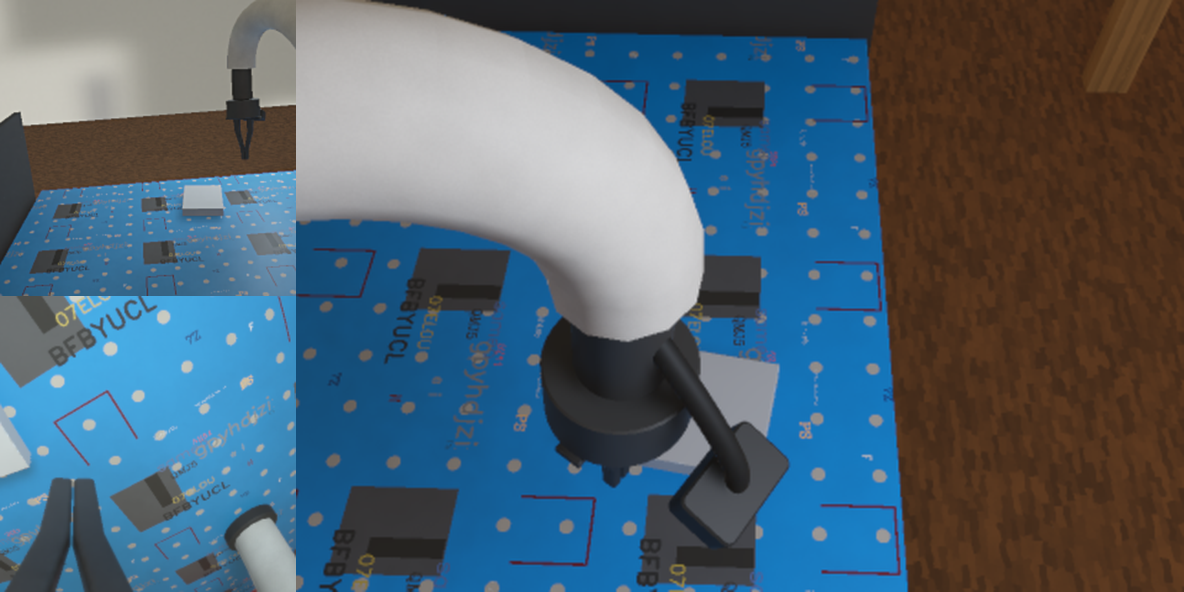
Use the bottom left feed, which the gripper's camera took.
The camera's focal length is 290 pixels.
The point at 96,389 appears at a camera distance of 229 millimetres.
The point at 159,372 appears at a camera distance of 237 millimetres.
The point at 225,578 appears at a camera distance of 556 millimetres.
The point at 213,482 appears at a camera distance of 344 millimetres.
